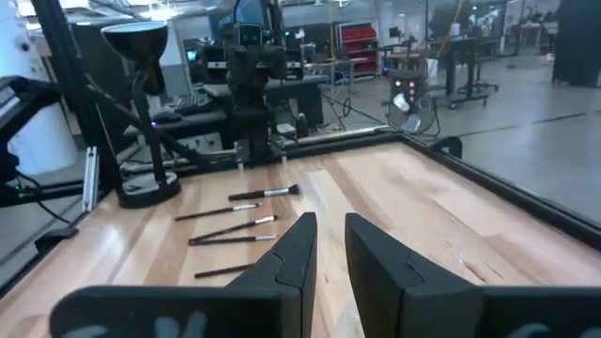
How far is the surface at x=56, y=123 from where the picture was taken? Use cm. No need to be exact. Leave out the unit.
345
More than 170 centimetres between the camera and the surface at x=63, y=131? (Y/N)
Y
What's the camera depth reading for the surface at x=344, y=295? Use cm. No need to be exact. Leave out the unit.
33
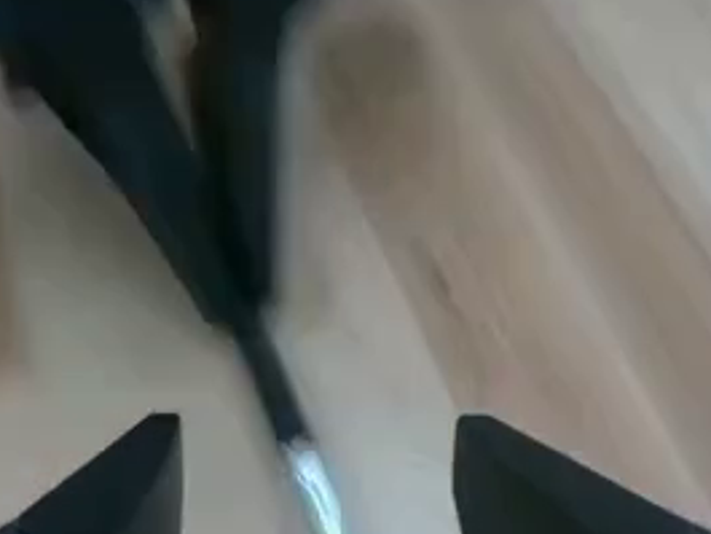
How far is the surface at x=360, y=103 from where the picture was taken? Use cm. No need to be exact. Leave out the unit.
24
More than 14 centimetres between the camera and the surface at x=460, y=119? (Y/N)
Y
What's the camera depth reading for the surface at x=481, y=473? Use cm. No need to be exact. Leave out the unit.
10
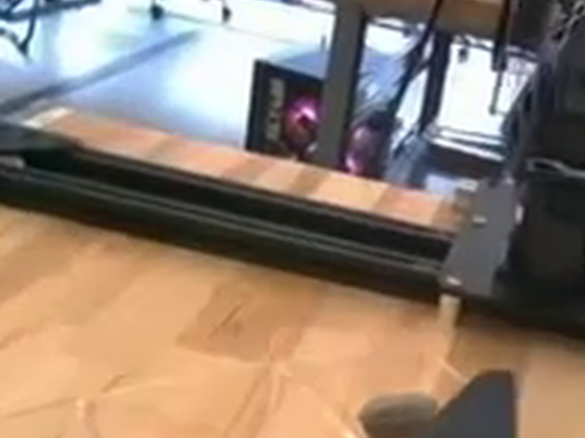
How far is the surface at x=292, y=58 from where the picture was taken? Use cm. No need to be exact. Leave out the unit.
255
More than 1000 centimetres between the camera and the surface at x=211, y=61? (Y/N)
N
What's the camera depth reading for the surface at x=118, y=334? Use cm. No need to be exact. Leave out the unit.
51
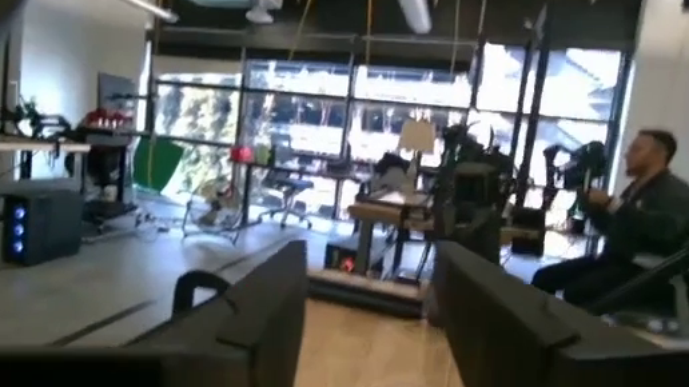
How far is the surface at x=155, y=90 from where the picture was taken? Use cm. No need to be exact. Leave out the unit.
506
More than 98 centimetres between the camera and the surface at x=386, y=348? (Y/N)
N
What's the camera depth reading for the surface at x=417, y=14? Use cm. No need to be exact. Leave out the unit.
409
